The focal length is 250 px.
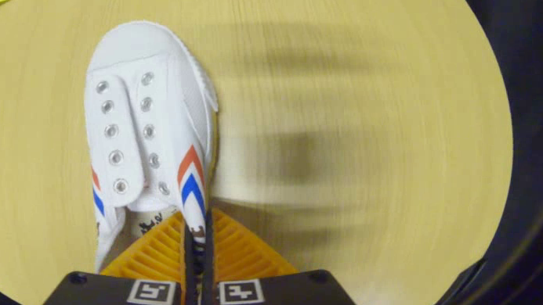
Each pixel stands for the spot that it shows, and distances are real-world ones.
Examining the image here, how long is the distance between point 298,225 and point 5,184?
0.955 feet

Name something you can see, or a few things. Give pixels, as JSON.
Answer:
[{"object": "white shoe", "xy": [150, 130]}]

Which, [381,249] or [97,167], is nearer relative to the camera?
[97,167]

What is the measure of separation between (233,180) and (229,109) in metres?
0.06

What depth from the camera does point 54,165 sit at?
0.524 feet

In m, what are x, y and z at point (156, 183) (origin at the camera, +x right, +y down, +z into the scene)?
(-0.066, 0.023, 0.137)

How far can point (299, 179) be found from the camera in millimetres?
172

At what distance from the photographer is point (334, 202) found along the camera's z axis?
173mm

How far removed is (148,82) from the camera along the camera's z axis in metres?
0.13

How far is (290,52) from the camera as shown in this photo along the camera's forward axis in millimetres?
182

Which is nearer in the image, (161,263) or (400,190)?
(161,263)

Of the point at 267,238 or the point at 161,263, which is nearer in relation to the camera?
the point at 161,263

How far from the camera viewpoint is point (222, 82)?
17.4 cm

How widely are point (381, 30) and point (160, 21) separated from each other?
0.678ft

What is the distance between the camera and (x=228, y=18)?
0.598ft

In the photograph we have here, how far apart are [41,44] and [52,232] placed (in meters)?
0.23

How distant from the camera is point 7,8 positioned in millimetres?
153

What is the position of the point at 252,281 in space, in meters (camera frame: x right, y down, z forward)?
(-0.003, 0.054, 0.081)
